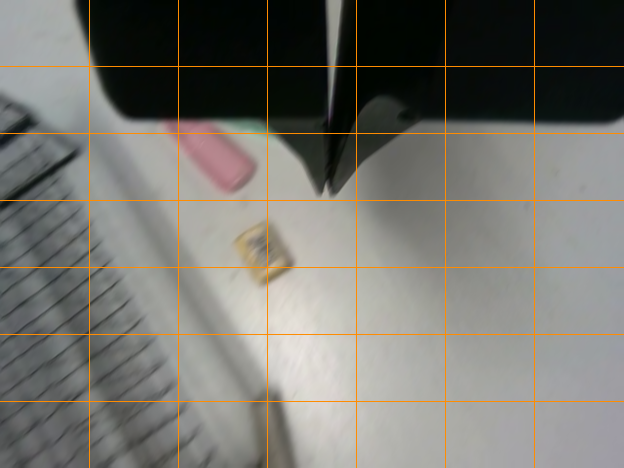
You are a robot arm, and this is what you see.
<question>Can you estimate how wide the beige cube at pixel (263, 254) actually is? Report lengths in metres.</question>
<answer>0.026</answer>
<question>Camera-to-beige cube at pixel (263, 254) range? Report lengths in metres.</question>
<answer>0.233</answer>
